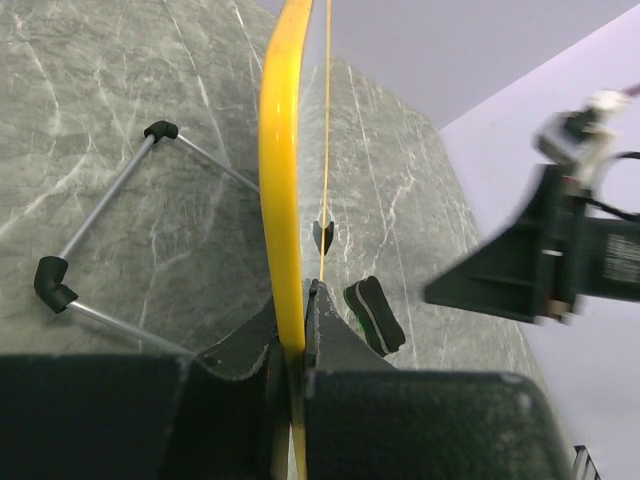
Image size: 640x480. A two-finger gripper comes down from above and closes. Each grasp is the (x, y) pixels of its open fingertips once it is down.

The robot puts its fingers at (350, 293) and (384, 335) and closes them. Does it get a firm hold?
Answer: No

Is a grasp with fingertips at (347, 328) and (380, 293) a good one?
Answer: Yes

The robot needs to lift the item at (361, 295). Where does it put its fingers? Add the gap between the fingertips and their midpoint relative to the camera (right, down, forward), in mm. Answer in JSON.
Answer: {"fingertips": [[348, 277], [388, 359]], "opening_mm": 86, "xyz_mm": [47, 72, 371]}

